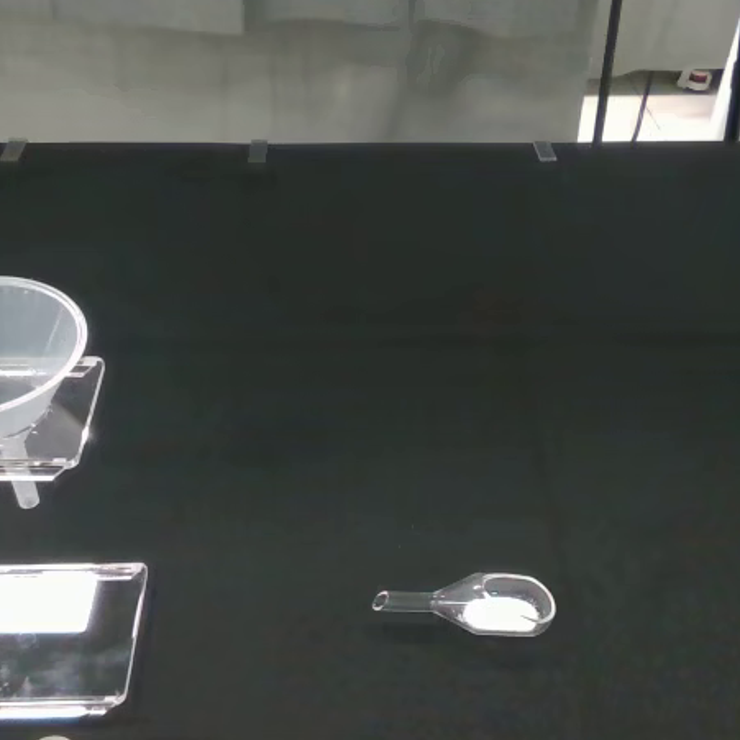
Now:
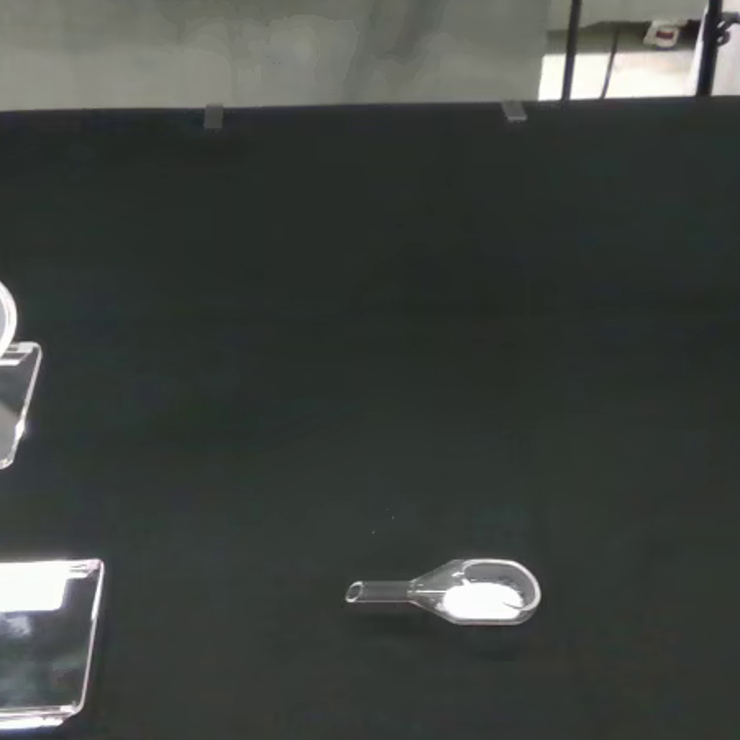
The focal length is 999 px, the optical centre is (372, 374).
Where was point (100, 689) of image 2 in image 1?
[141, 683]
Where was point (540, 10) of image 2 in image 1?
[578, 58]
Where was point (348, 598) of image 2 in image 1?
[374, 606]
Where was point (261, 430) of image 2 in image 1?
[296, 448]
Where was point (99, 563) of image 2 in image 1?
[143, 567]
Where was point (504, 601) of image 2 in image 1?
[522, 614]
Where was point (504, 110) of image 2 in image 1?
[536, 151]
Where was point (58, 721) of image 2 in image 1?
[102, 710]
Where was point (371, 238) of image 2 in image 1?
[405, 271]
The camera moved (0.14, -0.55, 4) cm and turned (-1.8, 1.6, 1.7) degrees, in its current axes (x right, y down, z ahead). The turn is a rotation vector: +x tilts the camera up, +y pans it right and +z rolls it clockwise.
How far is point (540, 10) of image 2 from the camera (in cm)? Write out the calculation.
Same point in image 1: (578, 58)
Lens distortion: small
Without the rotation = (578, 58) rotated by (1.8, -1.6, -1.7) degrees = (541, 19)
Disparity in y = 19 − 10 = 9 px, too small to triangulate
Estimated depth ≈ 108.1 cm
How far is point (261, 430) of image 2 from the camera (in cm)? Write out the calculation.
Same point in image 1: (296, 448)
Lens distortion: small
Without the rotation = (296, 448) rotated by (1.8, -1.6, -1.7) degrees = (270, 419)
Disparity in y = 419 − 430 = -11 px
Pixels from centre = 419 − 374 = 45 px
Depth = (focal length × move down − pixels from centre × move ahead) / disparity = (999 × (-0.55) − 45 × 4) / (-11) = (-549.45 − 180) / (-11) = -729.45 / (-11) = 66.3 cm
